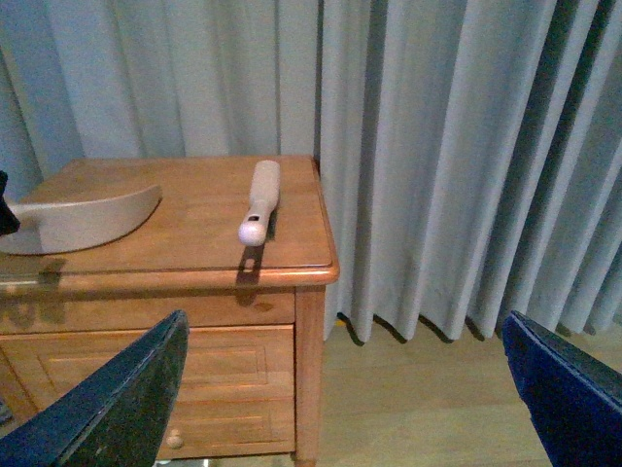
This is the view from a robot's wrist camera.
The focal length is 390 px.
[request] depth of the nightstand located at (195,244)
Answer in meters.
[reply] It's roughly 0.50 m from the lens.
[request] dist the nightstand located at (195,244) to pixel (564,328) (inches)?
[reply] Close to 42 in.
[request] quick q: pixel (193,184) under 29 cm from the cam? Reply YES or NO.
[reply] NO.
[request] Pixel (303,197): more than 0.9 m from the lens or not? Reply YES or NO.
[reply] NO.
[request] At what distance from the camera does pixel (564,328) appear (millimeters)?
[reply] It's 1088 mm away.
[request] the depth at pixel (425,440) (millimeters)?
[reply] Close to 811 mm.
